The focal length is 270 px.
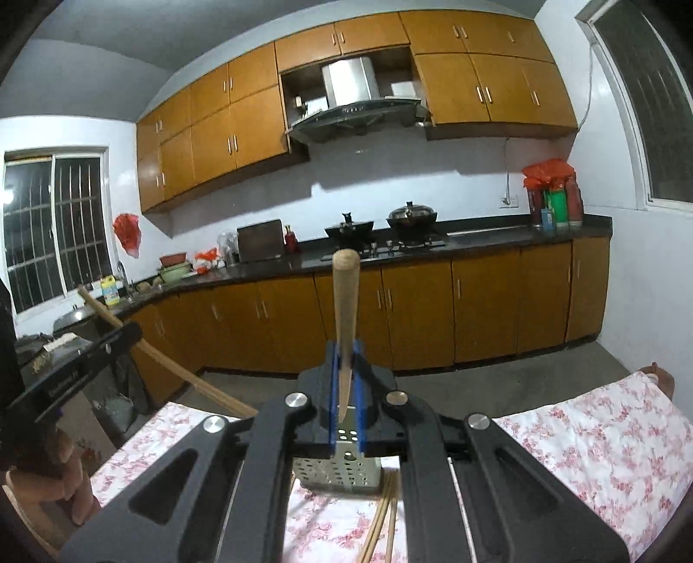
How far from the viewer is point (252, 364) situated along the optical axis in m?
1.776

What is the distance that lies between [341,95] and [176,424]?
72.98 inches

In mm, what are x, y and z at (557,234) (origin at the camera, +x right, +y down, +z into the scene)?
(1258, -286, 1182)

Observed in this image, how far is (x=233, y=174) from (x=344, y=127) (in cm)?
87.3

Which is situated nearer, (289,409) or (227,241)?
(289,409)

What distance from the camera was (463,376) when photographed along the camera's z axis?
1.420 metres

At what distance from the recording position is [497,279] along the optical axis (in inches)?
50.43

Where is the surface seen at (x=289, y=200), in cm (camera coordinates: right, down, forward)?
(-42.8, -64.0, 198.8)

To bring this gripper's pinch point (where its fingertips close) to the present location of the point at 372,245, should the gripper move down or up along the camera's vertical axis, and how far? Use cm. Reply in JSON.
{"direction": "up", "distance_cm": 25.8}

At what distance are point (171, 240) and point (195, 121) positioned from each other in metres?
1.280

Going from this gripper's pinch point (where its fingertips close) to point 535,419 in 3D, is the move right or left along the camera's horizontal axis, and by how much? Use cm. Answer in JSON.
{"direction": "right", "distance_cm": 35.3}

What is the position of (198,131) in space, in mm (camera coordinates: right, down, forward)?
(-1134, -1173, 1587)

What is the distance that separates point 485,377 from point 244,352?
1598mm

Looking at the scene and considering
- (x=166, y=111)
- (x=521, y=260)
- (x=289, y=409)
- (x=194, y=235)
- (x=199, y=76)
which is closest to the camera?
(x=289, y=409)

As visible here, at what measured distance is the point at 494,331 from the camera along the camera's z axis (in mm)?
1362

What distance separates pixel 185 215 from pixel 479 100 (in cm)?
265.7

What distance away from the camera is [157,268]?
2.121 m

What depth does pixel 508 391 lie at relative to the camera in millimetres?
1167

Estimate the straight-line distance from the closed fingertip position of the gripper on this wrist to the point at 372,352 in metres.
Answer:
1.483

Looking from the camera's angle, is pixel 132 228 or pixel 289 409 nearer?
pixel 289 409

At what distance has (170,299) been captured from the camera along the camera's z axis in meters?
1.696

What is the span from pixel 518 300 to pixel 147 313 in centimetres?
235.2

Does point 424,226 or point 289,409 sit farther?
point 424,226

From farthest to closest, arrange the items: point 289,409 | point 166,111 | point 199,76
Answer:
point 166,111 > point 199,76 > point 289,409

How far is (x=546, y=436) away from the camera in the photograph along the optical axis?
303 millimetres

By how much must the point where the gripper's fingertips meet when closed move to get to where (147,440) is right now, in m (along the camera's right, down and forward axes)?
(-0.462, 0.333, 0.282)

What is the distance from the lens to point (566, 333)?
125.2cm
